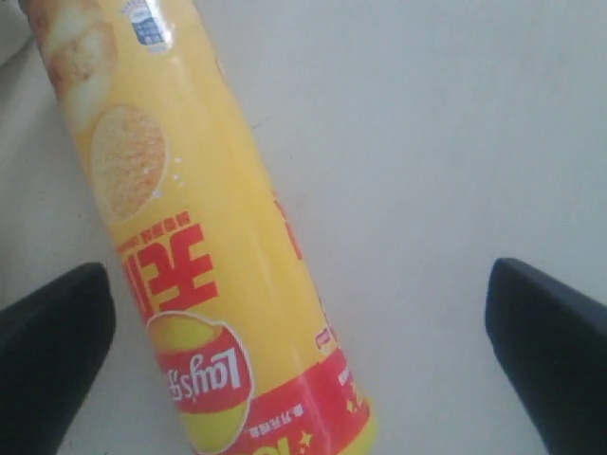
The distance from the camera to point (603, 262) is 0.227 m.
Relative to point (483, 332), point (397, 129) is further back by 0.119 m.
Measured from the camera, point (79, 336) is 0.102 m away.
Going straight from point (79, 336) to point (603, 262) covers 0.230 m.
The distance from the camera to point (409, 88) comes out to 0.235 m.
A string stretched from point (483, 332) to point (397, 129) would measure 0.138 m.
Point (388, 127) is at a depth of 0.232 m.
